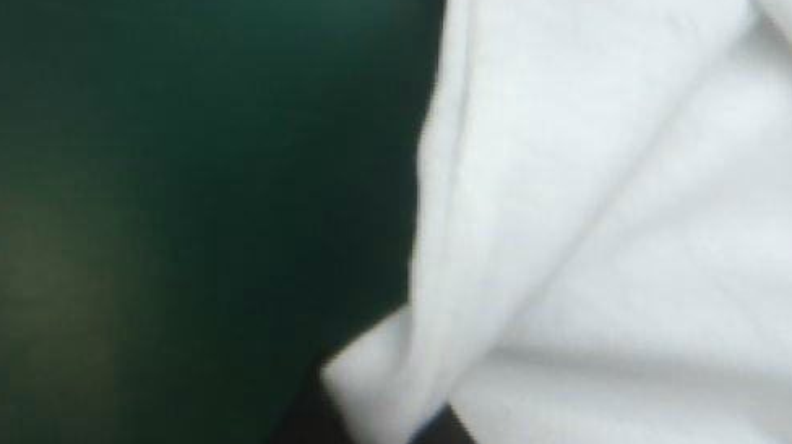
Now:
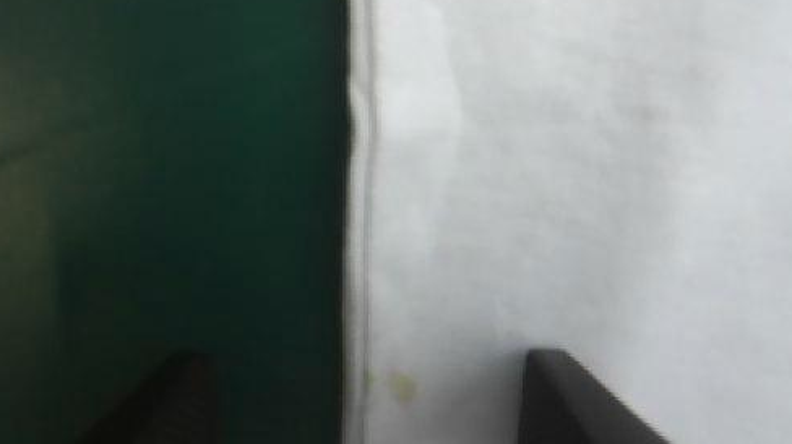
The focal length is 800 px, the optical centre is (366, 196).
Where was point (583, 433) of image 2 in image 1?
on the gripper
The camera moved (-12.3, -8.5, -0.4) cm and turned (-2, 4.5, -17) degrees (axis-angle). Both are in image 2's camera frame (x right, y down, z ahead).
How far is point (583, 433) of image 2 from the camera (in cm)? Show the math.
Same point in image 1: it moves with the camera, so can't triangulate
Estimated depth ≈ 9.2 cm
